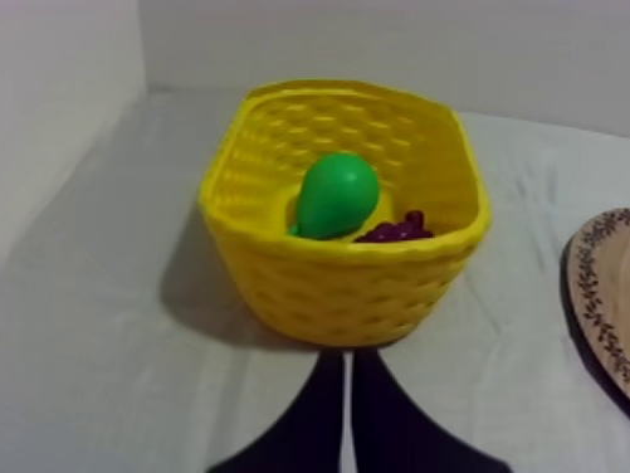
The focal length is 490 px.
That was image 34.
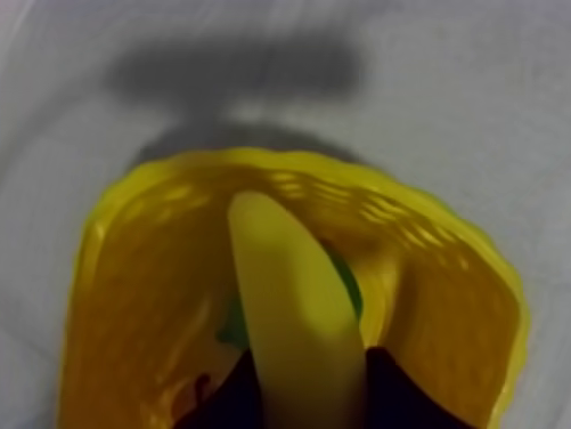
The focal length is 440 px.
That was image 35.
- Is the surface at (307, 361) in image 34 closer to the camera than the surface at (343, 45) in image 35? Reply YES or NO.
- NO
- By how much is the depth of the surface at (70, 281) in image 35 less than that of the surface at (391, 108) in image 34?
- 13.3 centimeters
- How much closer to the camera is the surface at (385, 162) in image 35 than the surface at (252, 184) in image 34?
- 14.1 centimeters
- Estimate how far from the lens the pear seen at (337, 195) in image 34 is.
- 40.1 centimeters
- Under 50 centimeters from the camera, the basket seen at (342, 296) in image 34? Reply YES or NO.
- YES
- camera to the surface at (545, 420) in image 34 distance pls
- 28.9 centimeters
